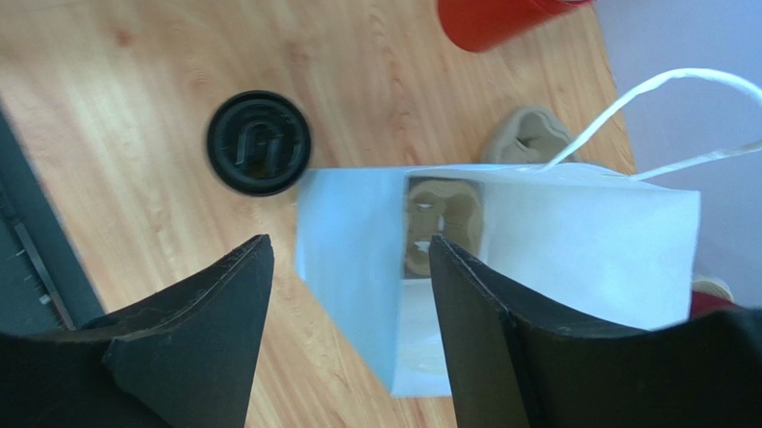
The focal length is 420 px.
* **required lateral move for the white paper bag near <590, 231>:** right
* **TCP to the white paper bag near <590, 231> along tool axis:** 11.2 centimetres
